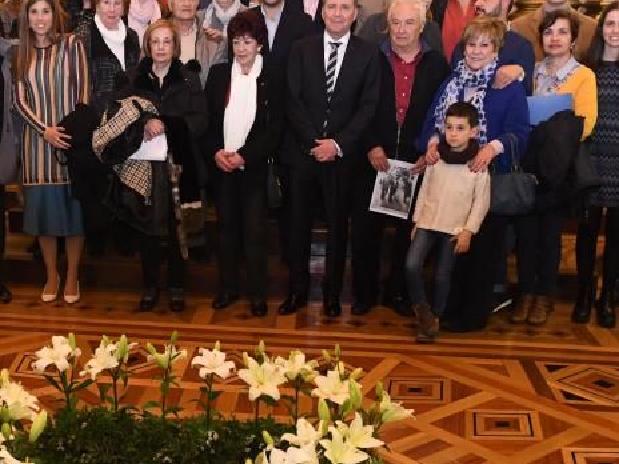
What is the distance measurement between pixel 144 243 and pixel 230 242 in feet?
1.47

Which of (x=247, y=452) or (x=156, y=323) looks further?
(x=156, y=323)

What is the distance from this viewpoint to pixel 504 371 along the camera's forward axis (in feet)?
14.9

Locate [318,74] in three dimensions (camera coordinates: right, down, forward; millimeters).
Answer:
(34, -753, 4833)

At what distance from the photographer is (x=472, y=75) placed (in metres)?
4.73

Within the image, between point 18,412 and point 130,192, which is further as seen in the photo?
point 130,192

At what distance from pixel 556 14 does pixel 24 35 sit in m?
2.54

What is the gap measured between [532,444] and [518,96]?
1.69 m

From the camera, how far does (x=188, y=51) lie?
5025mm

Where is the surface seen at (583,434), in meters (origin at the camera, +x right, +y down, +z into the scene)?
(1.04, 0.78, 3.89)

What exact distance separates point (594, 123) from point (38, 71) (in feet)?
8.84

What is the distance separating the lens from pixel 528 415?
4042 millimetres

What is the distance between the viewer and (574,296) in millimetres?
5779

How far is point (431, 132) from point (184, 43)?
1306 millimetres

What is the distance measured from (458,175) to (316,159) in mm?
680

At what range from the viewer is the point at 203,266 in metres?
5.57

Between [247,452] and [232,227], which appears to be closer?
[247,452]

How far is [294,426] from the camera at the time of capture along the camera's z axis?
3.21 metres

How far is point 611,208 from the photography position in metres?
5.18

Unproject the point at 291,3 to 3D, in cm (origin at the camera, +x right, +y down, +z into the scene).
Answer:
(-10, -117, 518)

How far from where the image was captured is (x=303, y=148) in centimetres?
491
